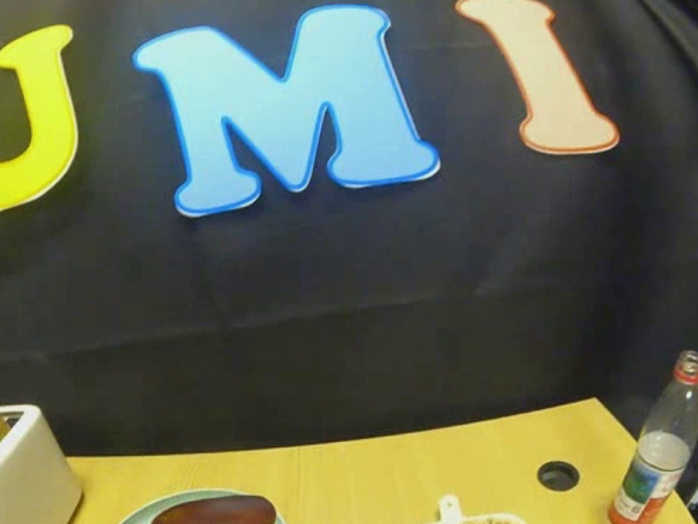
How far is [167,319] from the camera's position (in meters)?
0.568

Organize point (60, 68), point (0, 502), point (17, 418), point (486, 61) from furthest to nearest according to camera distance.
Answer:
point (486, 61), point (60, 68), point (17, 418), point (0, 502)

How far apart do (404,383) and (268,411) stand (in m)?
0.199

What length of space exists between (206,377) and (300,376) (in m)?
0.133

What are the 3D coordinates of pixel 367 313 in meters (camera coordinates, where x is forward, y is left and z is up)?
(0.595, -0.025, -0.074)

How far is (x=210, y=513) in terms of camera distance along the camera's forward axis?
7.7 cm

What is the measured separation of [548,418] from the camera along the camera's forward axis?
22.57 inches

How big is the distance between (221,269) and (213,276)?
0.016 metres

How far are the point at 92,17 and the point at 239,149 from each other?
31.9 centimetres

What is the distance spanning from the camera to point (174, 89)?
1.744 ft

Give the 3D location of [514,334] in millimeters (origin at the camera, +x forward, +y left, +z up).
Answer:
(611, -242, -99)

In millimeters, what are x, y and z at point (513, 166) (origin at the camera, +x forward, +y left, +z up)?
(588, -236, 152)

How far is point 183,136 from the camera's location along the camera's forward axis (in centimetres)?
54.3

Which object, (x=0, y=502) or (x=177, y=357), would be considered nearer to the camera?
(x=0, y=502)

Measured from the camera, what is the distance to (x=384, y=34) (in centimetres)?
55.8

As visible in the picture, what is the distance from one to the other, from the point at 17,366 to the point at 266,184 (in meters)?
0.491

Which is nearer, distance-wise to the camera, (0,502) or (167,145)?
(0,502)

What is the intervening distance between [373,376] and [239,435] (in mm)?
220

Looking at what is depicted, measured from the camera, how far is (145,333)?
1.855 ft

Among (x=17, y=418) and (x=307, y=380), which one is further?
(x=307, y=380)

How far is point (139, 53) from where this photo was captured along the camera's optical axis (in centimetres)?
51.5

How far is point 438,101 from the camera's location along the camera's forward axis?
572 millimetres

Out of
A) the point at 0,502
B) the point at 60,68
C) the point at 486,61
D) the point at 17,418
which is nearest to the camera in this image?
the point at 0,502
